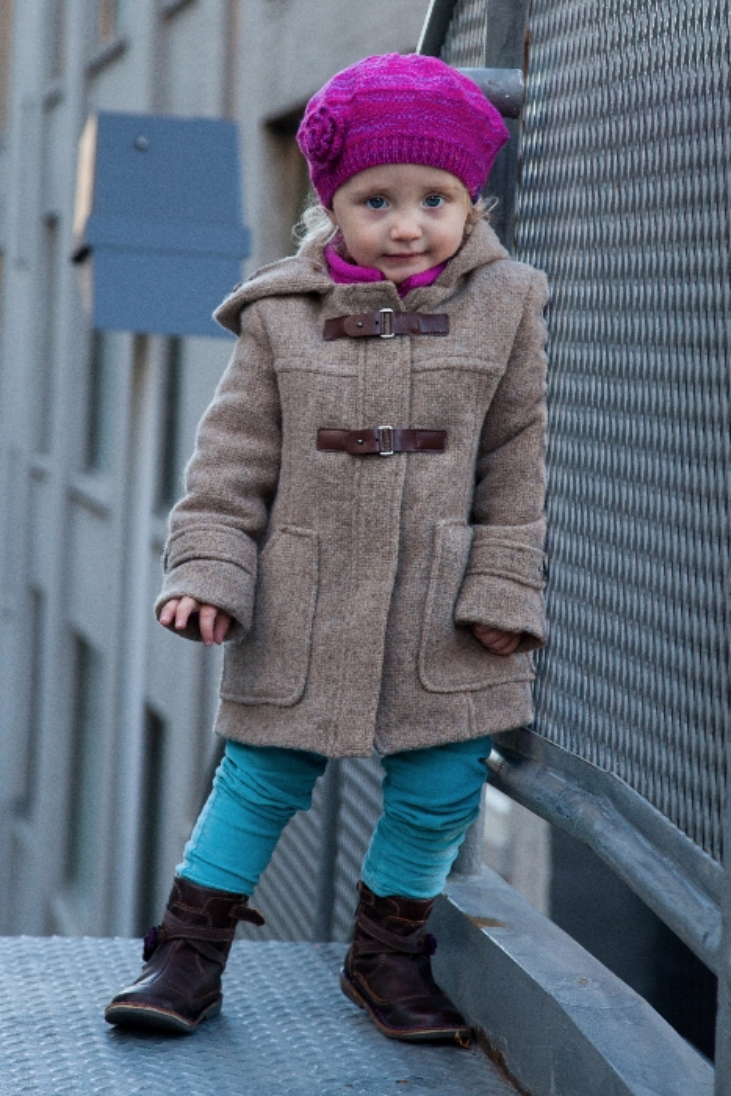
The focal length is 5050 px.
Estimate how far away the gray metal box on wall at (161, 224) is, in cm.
764.8
